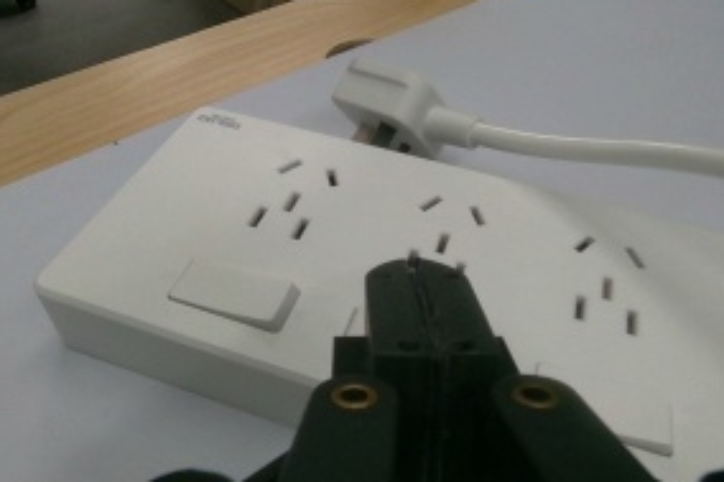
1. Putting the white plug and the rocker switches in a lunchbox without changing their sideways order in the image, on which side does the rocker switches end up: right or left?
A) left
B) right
A
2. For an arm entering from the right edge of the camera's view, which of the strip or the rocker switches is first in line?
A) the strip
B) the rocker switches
A
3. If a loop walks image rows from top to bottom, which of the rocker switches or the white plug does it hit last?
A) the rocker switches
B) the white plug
A
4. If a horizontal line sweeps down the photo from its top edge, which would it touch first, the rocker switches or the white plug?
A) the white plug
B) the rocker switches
A
